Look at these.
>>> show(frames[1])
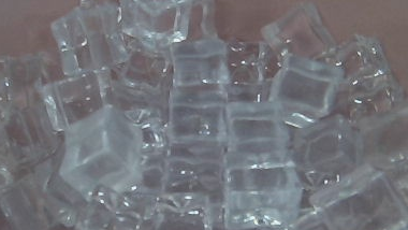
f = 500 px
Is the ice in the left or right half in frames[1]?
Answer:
Left
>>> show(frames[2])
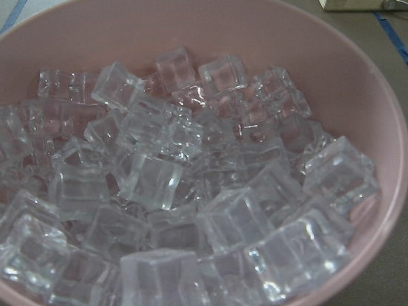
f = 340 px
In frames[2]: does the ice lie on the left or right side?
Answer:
Left
